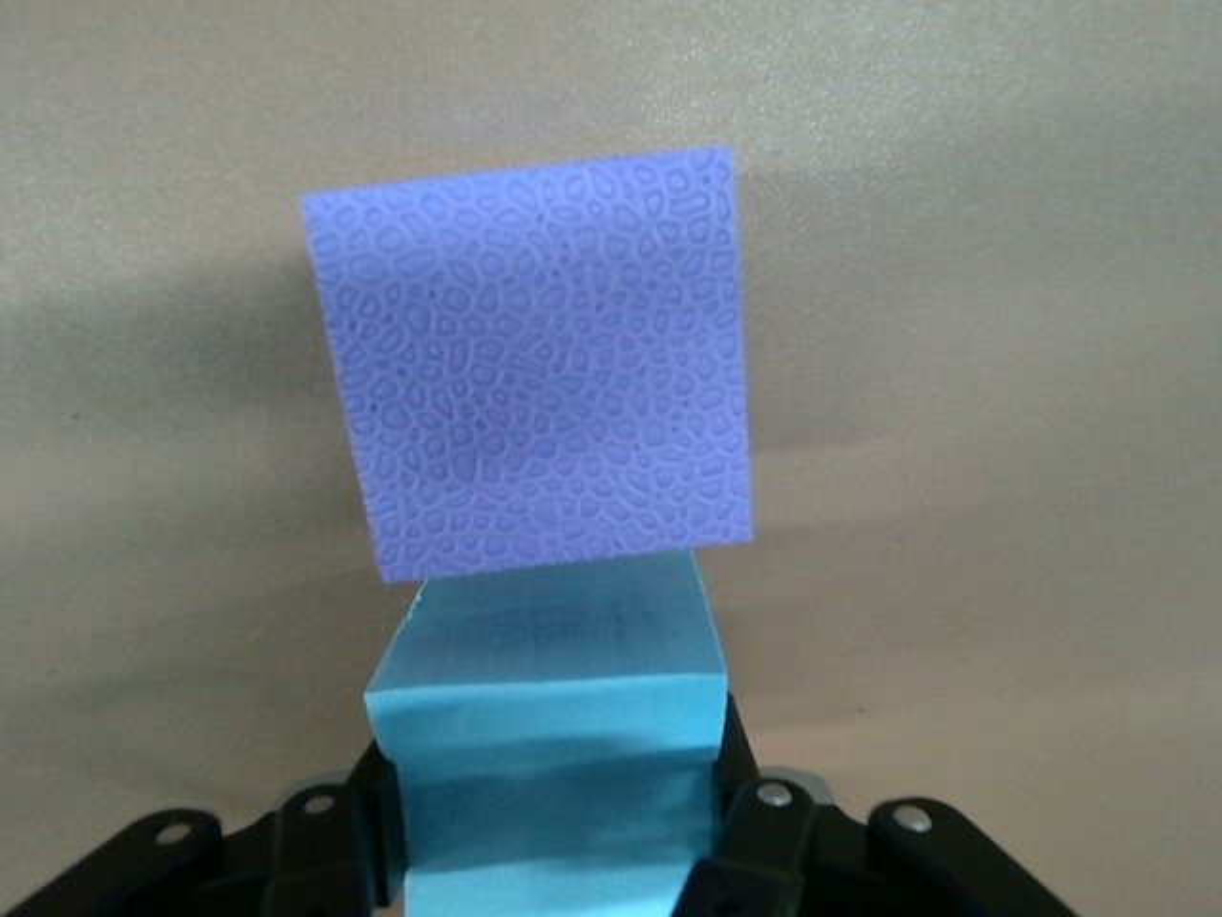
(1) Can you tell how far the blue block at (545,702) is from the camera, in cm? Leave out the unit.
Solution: 12.4
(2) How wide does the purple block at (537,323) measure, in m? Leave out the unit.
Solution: 0.059
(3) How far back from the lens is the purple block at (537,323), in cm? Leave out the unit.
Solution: 10.7
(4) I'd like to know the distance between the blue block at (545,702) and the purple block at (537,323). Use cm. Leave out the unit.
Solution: 6.3
